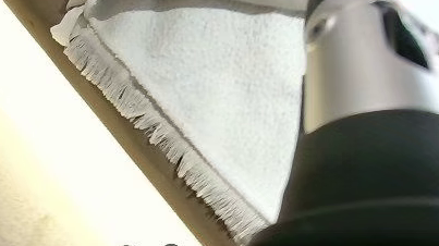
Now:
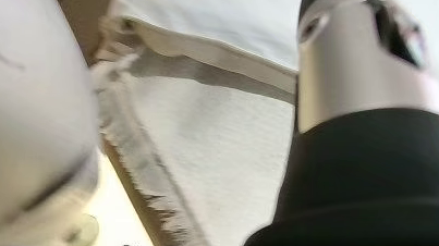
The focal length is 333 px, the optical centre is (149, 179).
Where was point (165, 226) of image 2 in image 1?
[149, 142]
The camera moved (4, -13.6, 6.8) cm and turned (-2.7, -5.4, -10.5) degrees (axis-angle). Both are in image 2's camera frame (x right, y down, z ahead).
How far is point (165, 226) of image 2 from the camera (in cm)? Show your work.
Same point in image 1: (149, 142)
Lens distortion: small
Corrected for the turn = (149, 142) rotated by (2.7, 5.4, 10.5) degrees = (189, 129)
Parallax in y = 129 - 226 = -97 px
Pixels from centre = 129 - 179 = -50 px
Depth = (focal length × move down - pixels from centre × move ahead) / parallax = (333 × (-13.6) - (-50) × 6.8) / (-97) = (-4528.8 - (-340)) / (-97) = -4188.8 / (-97) = 43.2 cm
